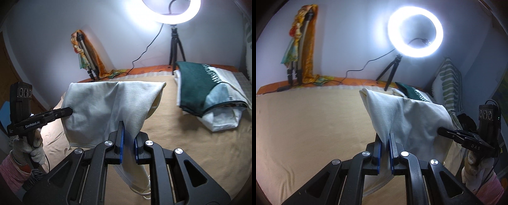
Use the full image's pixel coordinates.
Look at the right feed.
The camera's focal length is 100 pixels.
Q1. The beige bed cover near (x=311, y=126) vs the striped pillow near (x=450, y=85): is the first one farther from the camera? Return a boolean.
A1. false

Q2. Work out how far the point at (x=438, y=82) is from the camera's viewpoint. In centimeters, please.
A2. The camera is 71.5 centimeters from the point at (x=438, y=82).

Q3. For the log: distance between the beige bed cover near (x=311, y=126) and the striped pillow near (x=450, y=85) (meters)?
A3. It's about 0.911 meters.

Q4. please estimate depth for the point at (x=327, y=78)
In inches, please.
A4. Its depth is about 14.7 inches.

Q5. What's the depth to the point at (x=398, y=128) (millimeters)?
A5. It's about 146 millimeters away.

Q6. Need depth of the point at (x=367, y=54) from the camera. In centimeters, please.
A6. Depth: 40.3 centimeters.

